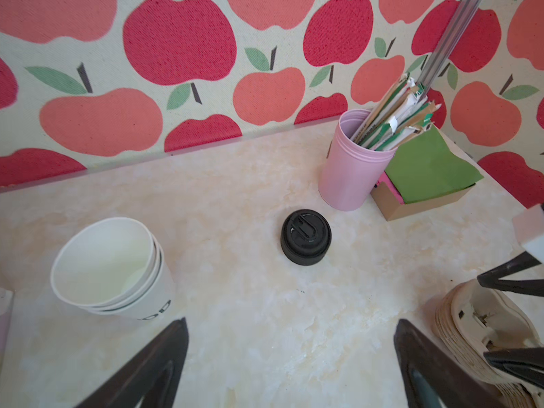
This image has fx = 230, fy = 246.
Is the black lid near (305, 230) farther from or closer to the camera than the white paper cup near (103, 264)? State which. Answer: Farther.
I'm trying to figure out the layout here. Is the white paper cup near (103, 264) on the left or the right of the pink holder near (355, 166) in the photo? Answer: Left.
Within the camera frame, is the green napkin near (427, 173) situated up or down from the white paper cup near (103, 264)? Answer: Up.
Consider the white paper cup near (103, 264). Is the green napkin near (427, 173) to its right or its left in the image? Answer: Right.
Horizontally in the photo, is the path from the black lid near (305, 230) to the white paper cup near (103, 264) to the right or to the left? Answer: Left.
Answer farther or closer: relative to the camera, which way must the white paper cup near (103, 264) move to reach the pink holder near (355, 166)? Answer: Farther.
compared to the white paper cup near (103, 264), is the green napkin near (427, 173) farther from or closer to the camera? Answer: Farther.
